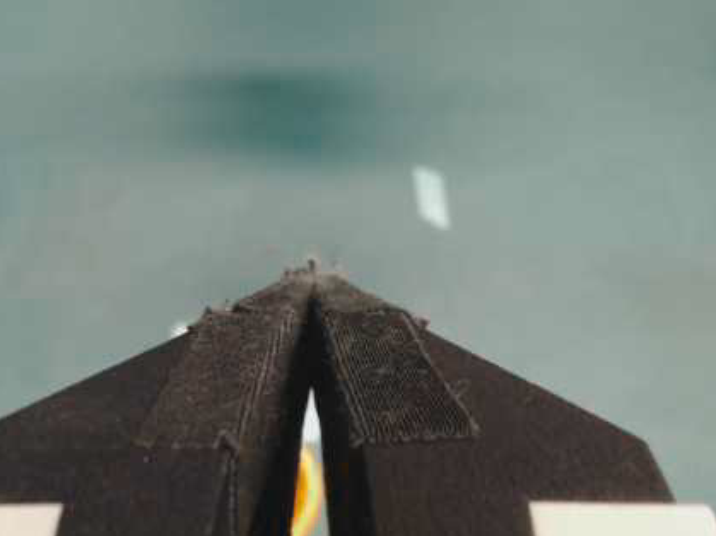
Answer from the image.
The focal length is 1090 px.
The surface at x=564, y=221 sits 529 mm from the camera.
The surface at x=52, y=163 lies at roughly 536 mm from the camera.
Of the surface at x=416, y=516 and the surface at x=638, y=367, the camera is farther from the surface at x=638, y=367.
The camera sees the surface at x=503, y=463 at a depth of 72 mm.
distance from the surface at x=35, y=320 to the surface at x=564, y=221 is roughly 252 mm
